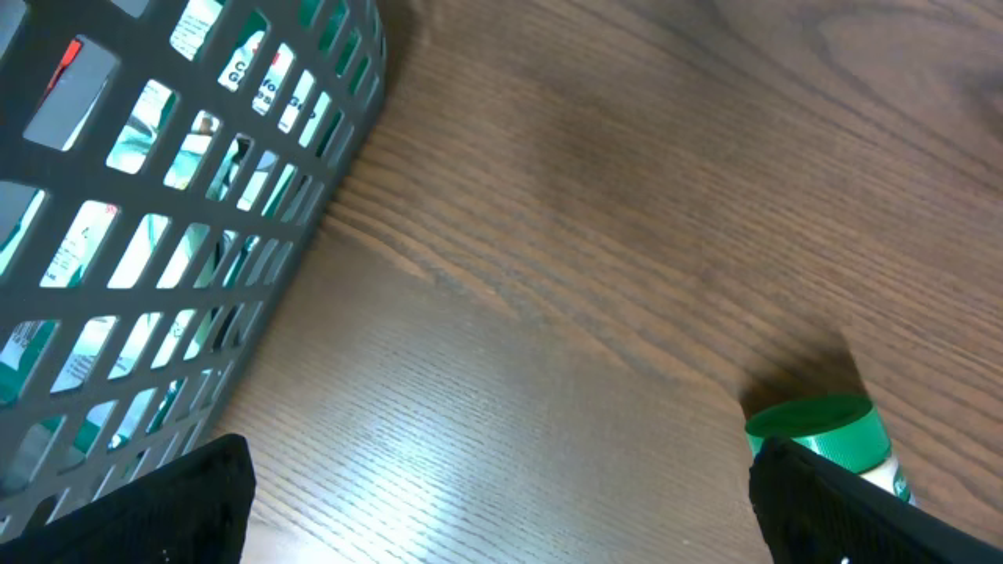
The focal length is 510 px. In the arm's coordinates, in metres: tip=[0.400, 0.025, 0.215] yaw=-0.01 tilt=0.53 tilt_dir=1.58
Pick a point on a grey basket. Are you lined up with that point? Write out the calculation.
Grey basket: pixel (65, 447)
Where the gripper would land: (508, 363)
Offset right in the picture ≈ -0.156 m
Offset up in the picture ≈ -0.020 m
Picture right, in the arm's axes = (cos(yaw), sin(yaw)) = (cos(-0.01), sin(-0.01)) = (1.000, -0.010)
Picture up, in the arm's axes = (-sin(yaw), cos(yaw)) = (0.010, 1.000)
Move = offset right × picture right + offset up × picture up = -0.156 × (1.000, -0.010) + (-0.020) × (0.010, 1.000) = (-0.156, -0.018) m
New position = tip + move = (0.400, 0.025) + (-0.156, -0.018) = (0.244, 0.007) m
Distance to move = √((-0.156)² + (-0.018)²) = 0.157 m
Lined up (within 0.02 m)? 0.157 ≥ 0.02, so no
